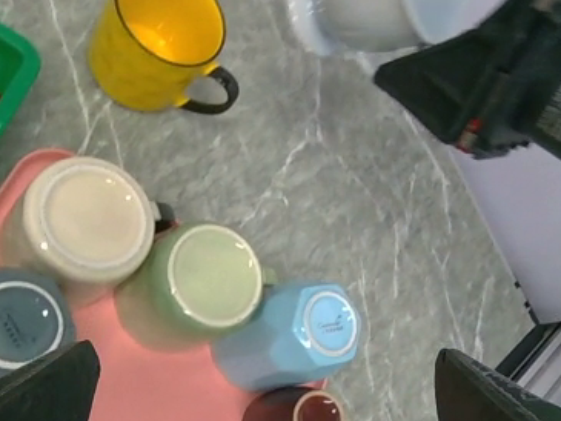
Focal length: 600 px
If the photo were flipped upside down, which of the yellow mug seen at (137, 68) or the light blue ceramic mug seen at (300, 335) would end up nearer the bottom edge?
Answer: The yellow mug
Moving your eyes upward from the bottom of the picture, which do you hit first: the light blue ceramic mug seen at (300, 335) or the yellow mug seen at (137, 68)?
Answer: The light blue ceramic mug
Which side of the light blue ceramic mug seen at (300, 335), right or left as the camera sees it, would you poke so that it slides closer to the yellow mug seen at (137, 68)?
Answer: Right
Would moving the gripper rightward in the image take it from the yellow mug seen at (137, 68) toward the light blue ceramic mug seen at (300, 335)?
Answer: Yes
